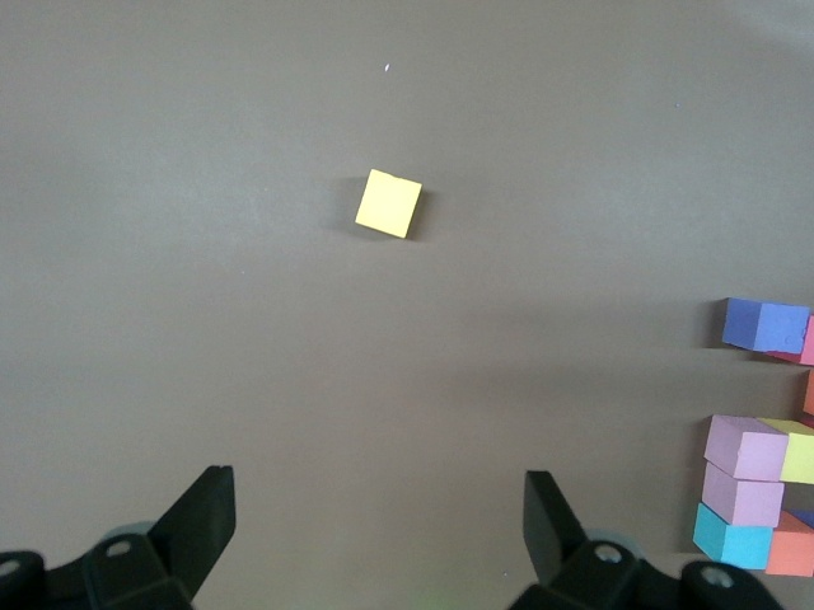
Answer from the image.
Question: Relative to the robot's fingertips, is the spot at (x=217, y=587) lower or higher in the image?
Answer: lower

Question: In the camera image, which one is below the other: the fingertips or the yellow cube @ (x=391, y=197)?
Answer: the fingertips

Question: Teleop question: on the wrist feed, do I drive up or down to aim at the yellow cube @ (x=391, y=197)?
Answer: up

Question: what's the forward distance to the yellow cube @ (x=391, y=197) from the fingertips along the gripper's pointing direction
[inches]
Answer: about 15.9 in

